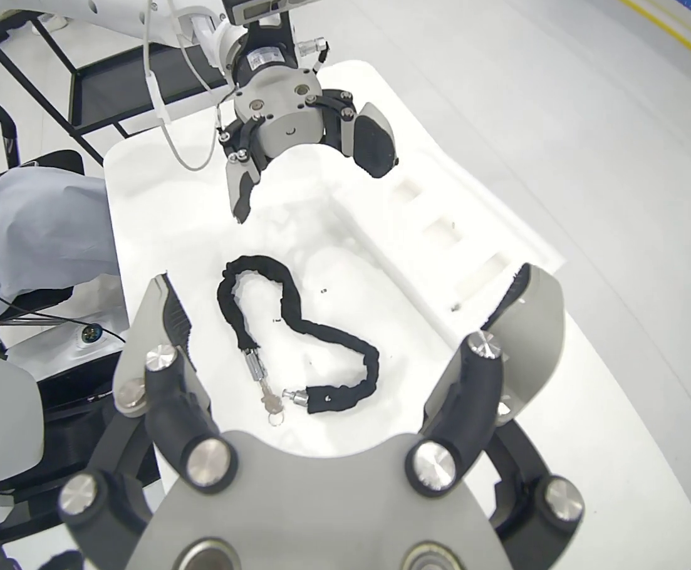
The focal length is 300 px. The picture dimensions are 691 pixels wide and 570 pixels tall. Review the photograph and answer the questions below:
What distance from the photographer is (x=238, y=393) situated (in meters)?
0.417

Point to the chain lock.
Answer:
(312, 329)

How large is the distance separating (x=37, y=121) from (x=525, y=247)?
2.289 meters

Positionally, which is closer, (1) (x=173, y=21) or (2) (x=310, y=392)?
(1) (x=173, y=21)

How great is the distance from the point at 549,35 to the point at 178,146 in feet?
6.970

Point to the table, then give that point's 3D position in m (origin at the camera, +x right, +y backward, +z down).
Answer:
[599,408], at (0.339, -0.403, 0.166)

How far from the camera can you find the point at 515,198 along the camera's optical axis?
1.174 m

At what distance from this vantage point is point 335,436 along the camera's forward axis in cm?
40.1

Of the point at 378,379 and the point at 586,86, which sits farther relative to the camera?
the point at 586,86

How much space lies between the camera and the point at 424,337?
0.440m

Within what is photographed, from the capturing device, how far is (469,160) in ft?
4.044

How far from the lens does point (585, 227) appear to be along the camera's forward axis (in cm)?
113.1

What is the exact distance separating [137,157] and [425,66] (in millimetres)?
1489

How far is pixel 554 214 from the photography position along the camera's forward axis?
1.150 m

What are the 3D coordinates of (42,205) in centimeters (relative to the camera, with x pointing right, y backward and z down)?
(-56.1, -49.5, -14.3)

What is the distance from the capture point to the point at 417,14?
1559 millimetres

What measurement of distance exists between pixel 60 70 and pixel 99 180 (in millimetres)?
1948

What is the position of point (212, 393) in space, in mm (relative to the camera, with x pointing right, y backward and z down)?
(-183, -416, 146)

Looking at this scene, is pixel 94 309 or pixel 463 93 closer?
pixel 94 309
